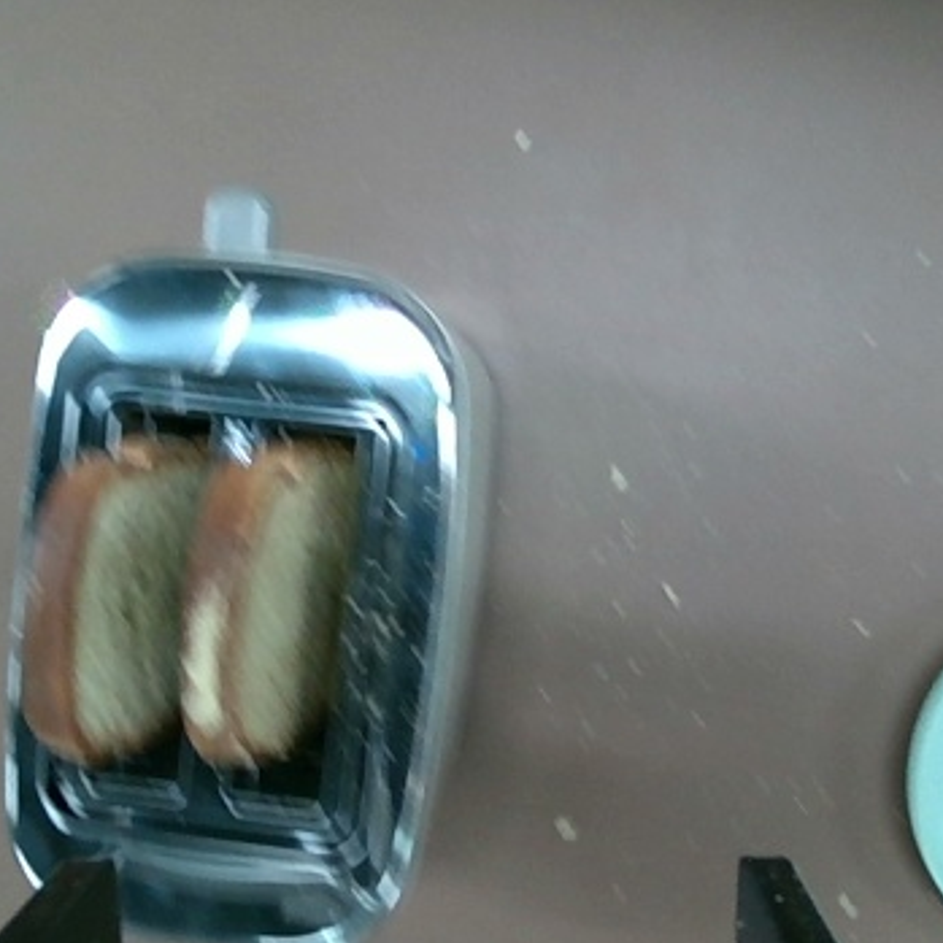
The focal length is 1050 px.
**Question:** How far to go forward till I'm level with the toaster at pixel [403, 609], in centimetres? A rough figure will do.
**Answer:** approx. 20 centimetres

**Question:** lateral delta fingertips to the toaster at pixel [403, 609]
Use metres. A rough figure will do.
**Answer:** 0.02 metres to the left

